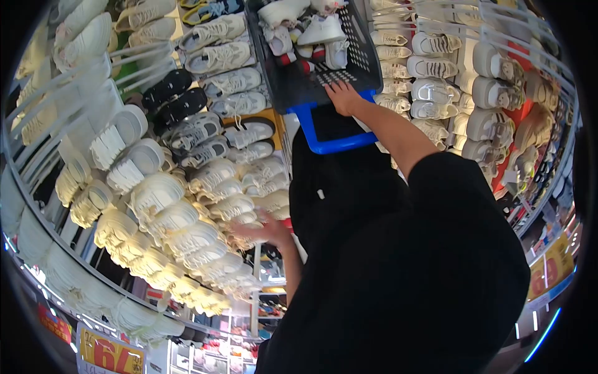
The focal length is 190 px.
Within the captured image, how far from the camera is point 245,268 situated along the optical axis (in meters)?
0.74

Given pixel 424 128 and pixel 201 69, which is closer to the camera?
pixel 201 69

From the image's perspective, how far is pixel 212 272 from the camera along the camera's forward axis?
2.126ft

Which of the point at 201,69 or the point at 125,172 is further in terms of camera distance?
the point at 201,69

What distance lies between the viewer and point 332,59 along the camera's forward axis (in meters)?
0.70

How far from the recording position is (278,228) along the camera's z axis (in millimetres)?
471

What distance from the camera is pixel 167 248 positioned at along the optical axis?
551 millimetres

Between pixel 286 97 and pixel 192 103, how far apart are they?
33.1 cm

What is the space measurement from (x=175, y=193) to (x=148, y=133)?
26.0cm

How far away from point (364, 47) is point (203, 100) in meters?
0.61

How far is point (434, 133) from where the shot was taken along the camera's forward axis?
66.0 centimetres

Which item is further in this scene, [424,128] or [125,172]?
[424,128]

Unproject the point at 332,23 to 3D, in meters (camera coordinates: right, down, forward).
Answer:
(0.141, -0.560, 0.534)

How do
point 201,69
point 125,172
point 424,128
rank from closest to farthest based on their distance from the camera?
point 125,172 < point 201,69 < point 424,128

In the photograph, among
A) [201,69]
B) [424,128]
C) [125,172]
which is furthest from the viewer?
[424,128]

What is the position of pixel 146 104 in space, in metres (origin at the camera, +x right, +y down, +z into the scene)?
(-0.497, -0.242, 0.477)

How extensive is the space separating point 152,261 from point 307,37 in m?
1.03

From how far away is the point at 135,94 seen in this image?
42.8 cm

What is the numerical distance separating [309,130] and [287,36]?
0.48 metres

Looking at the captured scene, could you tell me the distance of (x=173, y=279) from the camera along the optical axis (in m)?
0.57

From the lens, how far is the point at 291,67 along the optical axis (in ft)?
2.55

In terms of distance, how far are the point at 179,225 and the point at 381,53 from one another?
48.43 inches

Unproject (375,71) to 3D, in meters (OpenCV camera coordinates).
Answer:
(0.281, -0.357, 0.546)
